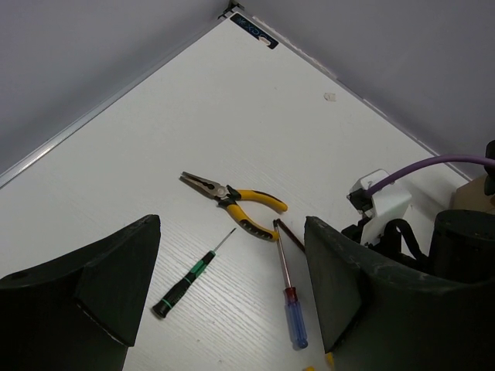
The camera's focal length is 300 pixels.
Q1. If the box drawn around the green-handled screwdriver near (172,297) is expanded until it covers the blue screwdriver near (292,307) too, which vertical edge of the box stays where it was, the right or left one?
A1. left

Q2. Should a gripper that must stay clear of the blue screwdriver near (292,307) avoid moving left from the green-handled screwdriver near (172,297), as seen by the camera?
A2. no

